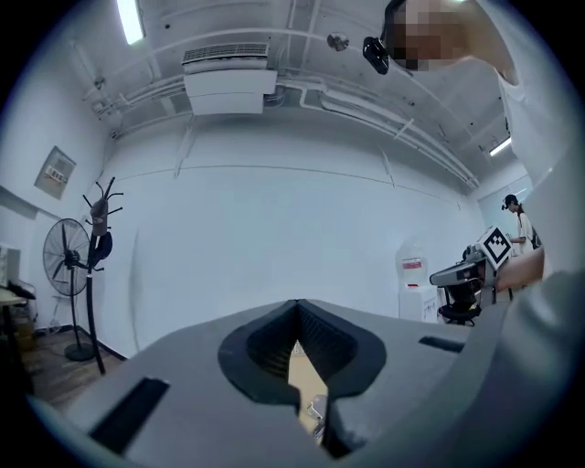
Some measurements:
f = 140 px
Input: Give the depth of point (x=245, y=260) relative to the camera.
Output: Roughly 1054 mm
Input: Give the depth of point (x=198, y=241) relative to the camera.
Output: Roughly 1023 mm
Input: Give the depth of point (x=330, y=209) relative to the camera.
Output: Roughly 1317 mm
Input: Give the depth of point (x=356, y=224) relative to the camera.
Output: Roughly 1329 mm
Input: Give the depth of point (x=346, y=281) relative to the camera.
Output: Roughly 1154 mm
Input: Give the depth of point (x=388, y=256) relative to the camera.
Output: Roughly 1304 mm
